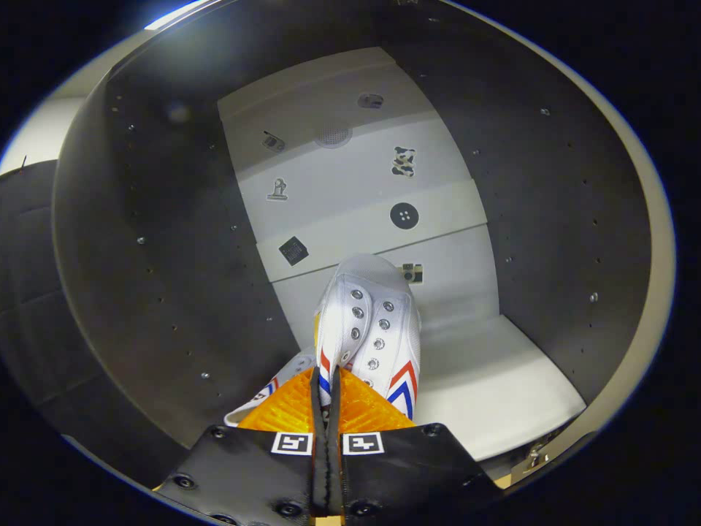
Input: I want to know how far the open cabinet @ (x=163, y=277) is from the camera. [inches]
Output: 6.8 inches
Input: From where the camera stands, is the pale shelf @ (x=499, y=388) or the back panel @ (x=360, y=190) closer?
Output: the pale shelf
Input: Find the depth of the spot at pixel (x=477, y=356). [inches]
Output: 9.9 inches
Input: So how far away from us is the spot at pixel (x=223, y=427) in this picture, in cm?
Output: 5.7 centimeters
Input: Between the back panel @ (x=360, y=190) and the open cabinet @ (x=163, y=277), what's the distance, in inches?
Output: 10.7 inches
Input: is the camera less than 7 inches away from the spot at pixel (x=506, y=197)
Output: no
